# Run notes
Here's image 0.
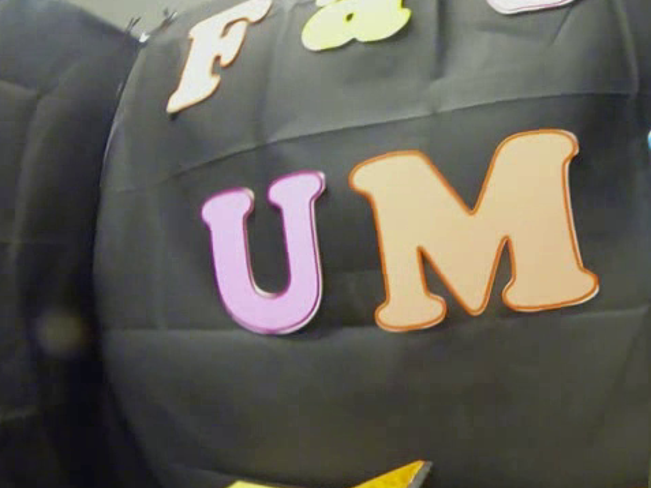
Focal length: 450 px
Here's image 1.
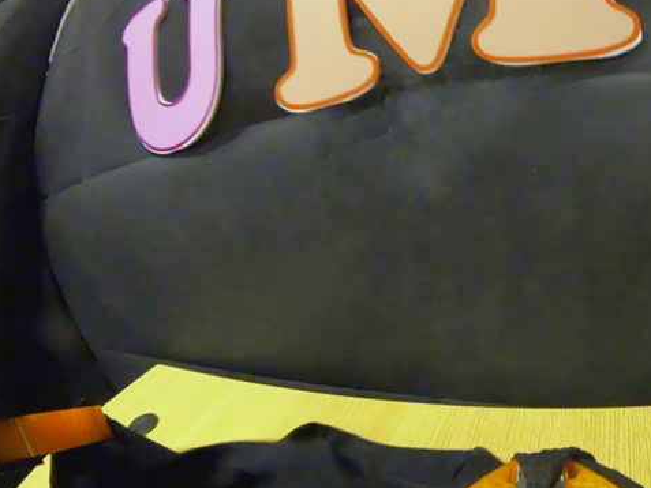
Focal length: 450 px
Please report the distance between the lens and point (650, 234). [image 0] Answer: 0.50 metres
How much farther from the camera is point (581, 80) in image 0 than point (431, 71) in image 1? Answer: 0.19 metres
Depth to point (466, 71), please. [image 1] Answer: 0.36 metres
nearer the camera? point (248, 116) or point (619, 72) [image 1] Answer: point (619, 72)
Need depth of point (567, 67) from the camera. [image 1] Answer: 0.31 metres
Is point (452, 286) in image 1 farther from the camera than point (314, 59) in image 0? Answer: no
